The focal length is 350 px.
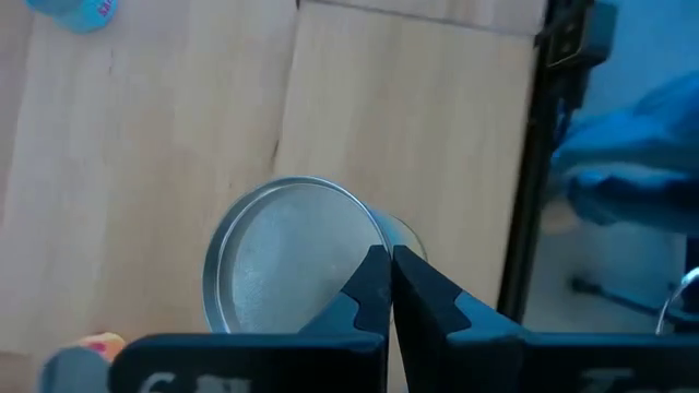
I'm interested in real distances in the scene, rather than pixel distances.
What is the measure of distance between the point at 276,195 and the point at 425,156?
0.619 feet

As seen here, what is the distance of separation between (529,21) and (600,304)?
1.139 meters

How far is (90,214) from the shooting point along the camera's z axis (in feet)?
1.074

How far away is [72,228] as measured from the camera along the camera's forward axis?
32.7 cm

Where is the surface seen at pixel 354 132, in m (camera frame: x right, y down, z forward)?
(0.002, -0.055, 0.289)

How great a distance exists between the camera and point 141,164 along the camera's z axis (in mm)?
328

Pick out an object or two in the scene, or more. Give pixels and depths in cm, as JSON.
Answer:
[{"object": "silver-topped cylindrical can", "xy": [293, 262], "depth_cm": 12.3}]

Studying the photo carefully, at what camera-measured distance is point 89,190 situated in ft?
1.072

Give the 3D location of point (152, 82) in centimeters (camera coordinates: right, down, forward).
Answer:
(-18.6, -10.9, 32.7)

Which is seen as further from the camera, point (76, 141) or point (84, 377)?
point (76, 141)

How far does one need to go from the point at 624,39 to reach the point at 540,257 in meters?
0.737

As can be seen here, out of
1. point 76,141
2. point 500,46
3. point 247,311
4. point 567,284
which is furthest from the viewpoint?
point 567,284

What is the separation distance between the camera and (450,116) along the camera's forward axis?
291mm

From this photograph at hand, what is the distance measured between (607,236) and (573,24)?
1076mm

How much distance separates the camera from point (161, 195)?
329mm

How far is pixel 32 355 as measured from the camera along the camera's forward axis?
12.93 inches

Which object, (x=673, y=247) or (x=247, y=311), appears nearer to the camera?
(x=247, y=311)

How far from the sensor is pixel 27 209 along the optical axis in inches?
12.80
